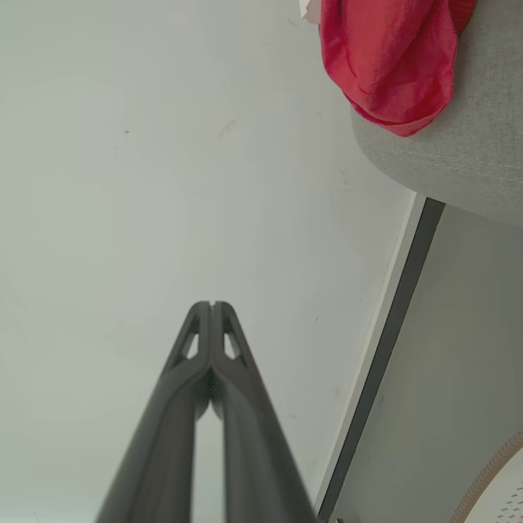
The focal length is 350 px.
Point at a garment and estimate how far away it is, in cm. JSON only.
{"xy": [386, 37], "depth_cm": 19.0}
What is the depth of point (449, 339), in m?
0.653
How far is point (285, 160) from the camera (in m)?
0.617
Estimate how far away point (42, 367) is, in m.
0.753
